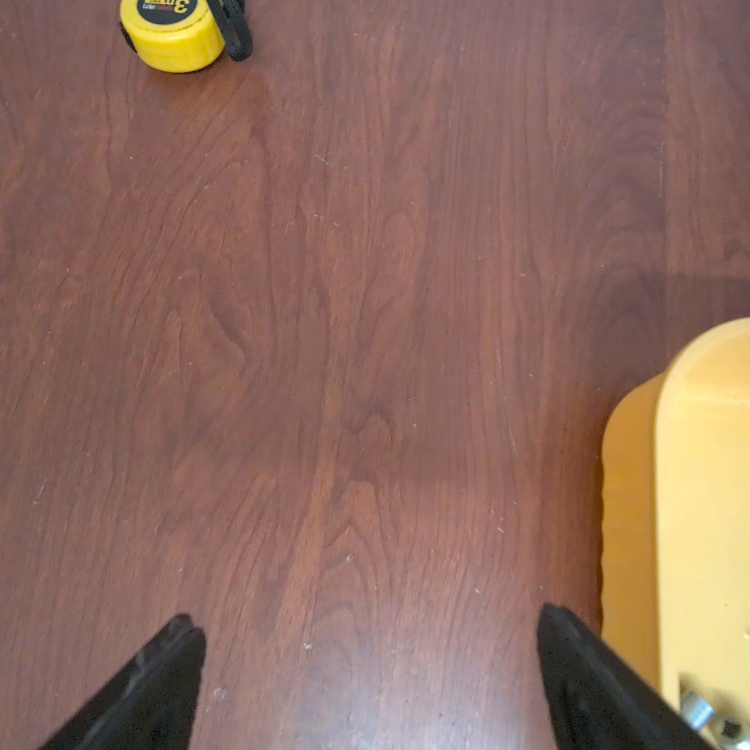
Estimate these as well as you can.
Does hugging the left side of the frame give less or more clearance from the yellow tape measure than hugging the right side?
less

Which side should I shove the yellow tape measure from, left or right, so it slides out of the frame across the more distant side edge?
left

